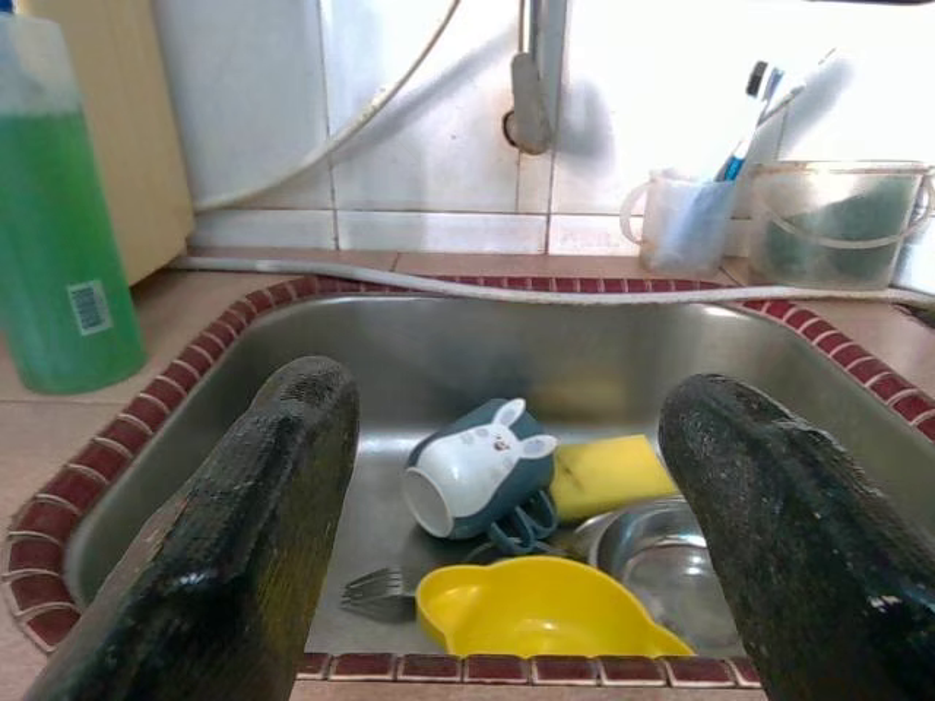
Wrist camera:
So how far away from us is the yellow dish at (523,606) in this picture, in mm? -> 333 mm
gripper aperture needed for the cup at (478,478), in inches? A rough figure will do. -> 4 in
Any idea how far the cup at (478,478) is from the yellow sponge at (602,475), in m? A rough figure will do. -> 0.11 m
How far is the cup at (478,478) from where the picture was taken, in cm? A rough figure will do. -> 40 cm
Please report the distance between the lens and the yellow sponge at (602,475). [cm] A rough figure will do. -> 46 cm
